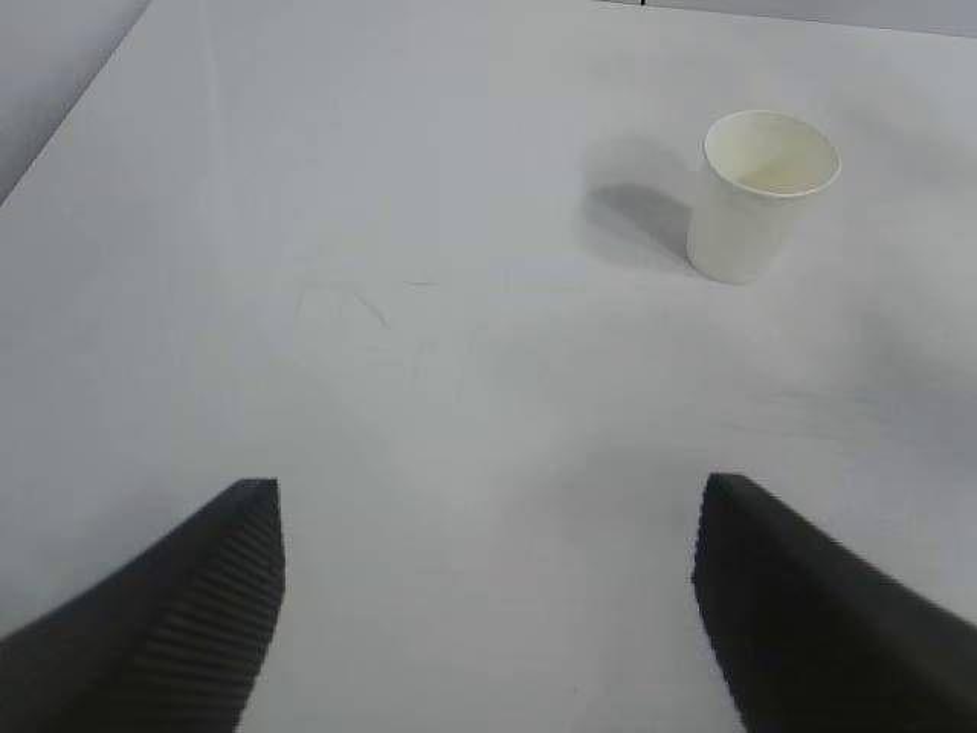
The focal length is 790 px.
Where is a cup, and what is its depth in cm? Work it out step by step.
Position in the image: (768, 161)
Edges: (705, 161), (796, 228)
Size in the image = sqrt((796 - 705)^2 + (228 - 161)^2) = 113 px
True size ≈ 6.2 cm
Depth = focal length * true size / size in the image = 790 * 6.2 / 113 = 43.3 cm
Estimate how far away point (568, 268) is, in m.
0.48
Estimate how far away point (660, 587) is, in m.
0.37
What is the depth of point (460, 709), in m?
0.33
